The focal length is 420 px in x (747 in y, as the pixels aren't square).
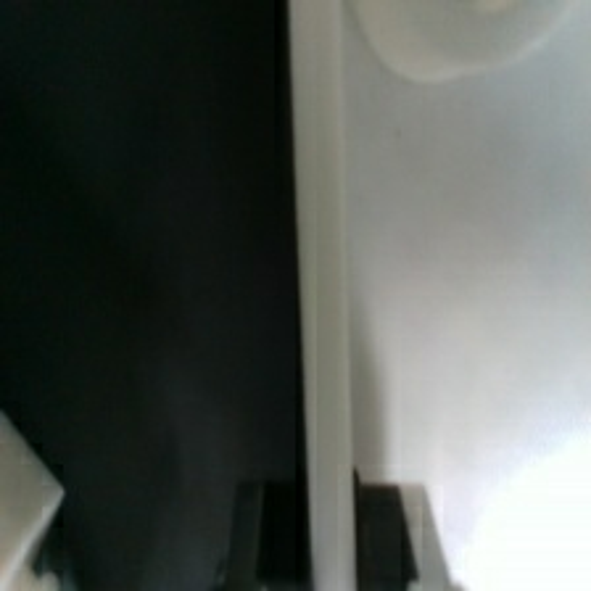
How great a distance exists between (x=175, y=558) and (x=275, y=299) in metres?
0.05

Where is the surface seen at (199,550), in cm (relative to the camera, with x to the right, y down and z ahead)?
(-2.4, 3.5, 10.1)

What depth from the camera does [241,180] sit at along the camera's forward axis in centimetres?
9.0

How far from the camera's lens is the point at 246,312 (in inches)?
3.68

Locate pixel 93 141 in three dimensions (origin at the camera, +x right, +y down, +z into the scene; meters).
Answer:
(-0.044, -0.018, 0.090)

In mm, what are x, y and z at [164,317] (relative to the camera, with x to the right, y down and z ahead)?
(-31, 3, 94)

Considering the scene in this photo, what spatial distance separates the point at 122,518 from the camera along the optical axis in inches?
3.99

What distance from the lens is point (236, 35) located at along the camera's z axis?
0.09 metres

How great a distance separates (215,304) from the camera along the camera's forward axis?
9.4 centimetres

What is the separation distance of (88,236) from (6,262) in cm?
2.0

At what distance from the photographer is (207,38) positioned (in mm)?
86

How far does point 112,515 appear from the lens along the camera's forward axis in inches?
3.99

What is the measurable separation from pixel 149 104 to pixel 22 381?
0.05 m

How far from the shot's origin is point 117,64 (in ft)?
0.29

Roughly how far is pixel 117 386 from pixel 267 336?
0.04m

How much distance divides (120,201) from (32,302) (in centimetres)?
2.5

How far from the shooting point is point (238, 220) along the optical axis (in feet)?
0.30

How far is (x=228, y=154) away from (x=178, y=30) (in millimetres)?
17
